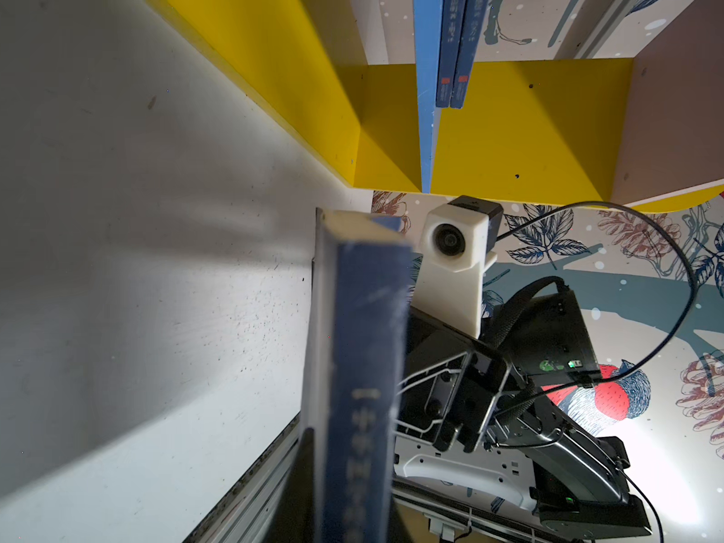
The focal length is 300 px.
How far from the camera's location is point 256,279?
0.28 m

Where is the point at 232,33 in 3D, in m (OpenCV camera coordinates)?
(-0.085, -0.145, 0.188)

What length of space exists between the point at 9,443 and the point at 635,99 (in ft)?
2.20

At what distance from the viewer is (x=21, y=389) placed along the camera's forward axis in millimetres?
113

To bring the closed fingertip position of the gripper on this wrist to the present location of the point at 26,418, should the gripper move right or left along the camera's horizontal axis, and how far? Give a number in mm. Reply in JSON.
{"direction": "left", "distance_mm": 131}

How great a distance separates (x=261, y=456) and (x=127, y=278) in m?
0.30

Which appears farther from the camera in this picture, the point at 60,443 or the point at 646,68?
the point at 646,68

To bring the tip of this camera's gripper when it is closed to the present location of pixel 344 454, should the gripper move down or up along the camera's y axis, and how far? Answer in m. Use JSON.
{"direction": "up", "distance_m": 0.020}

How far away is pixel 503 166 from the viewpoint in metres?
0.50

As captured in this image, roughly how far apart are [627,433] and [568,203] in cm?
57.0

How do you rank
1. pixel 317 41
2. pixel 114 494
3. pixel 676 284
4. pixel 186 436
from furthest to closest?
pixel 676 284
pixel 317 41
pixel 186 436
pixel 114 494

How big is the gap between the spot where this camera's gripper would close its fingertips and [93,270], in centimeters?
13.4

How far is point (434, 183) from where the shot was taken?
1.712 feet

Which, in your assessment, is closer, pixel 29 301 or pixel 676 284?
pixel 29 301

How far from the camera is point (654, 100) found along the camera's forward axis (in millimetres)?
411

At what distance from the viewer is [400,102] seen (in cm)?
51.7

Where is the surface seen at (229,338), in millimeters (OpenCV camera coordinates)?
(-114, 53, 253)

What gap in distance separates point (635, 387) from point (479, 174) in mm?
603

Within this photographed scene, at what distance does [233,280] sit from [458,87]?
210 mm

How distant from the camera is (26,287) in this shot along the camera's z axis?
0.357 feet

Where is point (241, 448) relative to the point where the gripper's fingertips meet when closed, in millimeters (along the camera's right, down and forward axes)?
(-113, 118, 206)

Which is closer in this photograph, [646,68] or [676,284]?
[646,68]

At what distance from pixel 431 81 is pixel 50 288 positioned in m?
0.22

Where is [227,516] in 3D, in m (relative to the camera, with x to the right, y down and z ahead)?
(-0.135, 0.229, 0.297)

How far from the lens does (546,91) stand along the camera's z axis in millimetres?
485

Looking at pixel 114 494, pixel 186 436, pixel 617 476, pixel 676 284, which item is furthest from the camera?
pixel 676 284

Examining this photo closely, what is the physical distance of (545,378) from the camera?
0.25 metres
